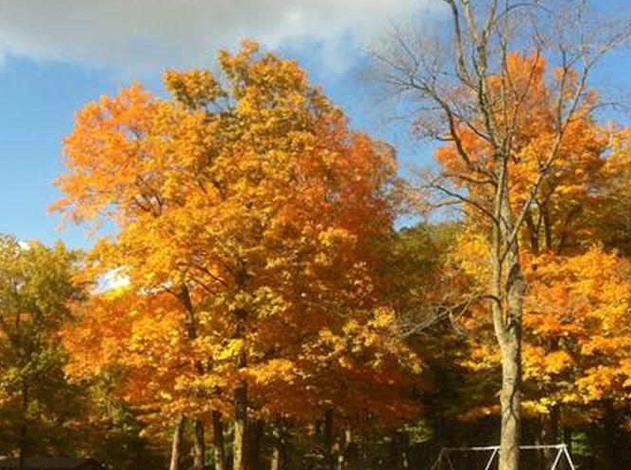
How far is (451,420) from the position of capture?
4081cm

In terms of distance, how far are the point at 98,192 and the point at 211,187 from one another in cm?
407

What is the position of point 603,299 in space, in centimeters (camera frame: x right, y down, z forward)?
(909, 205, 2683)

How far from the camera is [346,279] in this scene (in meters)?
26.6

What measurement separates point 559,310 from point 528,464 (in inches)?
729

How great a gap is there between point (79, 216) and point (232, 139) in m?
5.99

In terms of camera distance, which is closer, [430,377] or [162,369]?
[162,369]

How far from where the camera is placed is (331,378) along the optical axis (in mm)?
28322

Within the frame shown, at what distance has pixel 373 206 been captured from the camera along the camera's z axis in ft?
91.6

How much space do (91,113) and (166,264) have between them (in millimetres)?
7078

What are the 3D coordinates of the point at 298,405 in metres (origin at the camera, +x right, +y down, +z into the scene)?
(-0.59, 5.69, 27.92)

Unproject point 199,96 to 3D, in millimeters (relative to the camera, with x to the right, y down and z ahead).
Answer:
(-3925, -4685, 28528)

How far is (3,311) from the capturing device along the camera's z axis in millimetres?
54727

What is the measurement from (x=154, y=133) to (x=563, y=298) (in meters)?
14.3

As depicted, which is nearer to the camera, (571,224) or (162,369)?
(162,369)

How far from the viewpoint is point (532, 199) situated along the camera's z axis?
939 inches

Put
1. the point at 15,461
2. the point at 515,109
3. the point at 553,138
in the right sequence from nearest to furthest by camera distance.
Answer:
the point at 515,109, the point at 553,138, the point at 15,461

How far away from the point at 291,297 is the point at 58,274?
1333 inches

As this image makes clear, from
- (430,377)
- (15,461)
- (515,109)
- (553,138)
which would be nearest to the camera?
(515,109)

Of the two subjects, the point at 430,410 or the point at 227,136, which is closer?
the point at 227,136

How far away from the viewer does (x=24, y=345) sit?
5436 cm

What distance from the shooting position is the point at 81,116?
28.4 metres

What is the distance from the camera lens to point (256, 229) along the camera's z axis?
2560cm
